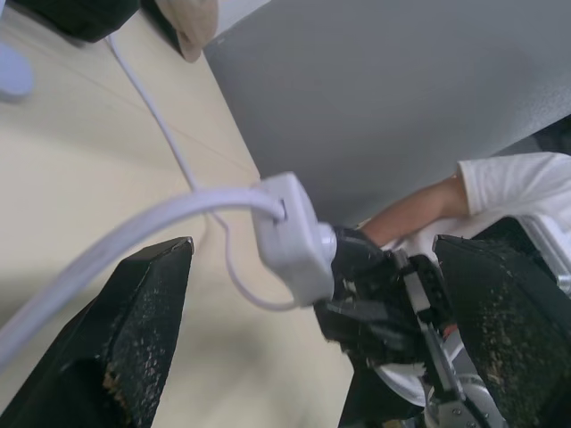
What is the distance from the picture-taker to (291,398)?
341 mm

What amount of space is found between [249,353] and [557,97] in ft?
2.96

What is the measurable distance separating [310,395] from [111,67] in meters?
0.40

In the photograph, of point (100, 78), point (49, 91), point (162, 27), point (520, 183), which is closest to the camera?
point (49, 91)

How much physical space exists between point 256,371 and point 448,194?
2.039 ft

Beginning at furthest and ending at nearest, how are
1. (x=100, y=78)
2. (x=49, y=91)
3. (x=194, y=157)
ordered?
(x=194, y=157) → (x=100, y=78) → (x=49, y=91)

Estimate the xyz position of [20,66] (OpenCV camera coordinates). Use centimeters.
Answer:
(-15.8, -8.9, 20.6)

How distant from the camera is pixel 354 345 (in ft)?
0.53

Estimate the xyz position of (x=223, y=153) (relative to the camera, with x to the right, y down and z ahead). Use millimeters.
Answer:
(-94, -94, 537)

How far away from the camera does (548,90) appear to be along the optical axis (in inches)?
30.96

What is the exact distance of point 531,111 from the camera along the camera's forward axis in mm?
806

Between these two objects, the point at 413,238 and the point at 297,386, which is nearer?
the point at 297,386

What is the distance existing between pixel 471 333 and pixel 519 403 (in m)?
0.02

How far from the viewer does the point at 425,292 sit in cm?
17.2

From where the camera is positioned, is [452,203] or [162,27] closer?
[162,27]

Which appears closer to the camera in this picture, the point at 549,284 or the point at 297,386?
the point at 549,284

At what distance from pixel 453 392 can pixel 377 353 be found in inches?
1.78

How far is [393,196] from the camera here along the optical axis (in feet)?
2.79

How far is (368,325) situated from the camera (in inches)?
5.98

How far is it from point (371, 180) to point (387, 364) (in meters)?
0.71

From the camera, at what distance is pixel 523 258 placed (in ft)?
0.24

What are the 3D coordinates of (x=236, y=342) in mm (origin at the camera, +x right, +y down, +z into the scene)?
(-41, 109, 299)

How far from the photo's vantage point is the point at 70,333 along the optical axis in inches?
2.38
